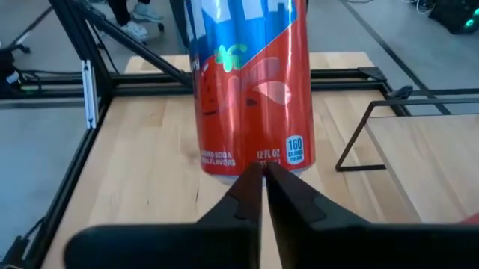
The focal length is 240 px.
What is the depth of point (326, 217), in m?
0.061
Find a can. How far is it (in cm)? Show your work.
Location: (250, 53)
Edge pixels: (194, 89), (310, 82)
Apparent span = sqrt((310 - 194)^2 + (89 - 82)^2) = 116 px
Physical span: about 6.3 cm
Distance from the camera = focal length * physical span / apparent span = 240 * 6.3 / 116 = 13.0 cm
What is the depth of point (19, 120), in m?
1.660
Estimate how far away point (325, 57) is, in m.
0.765
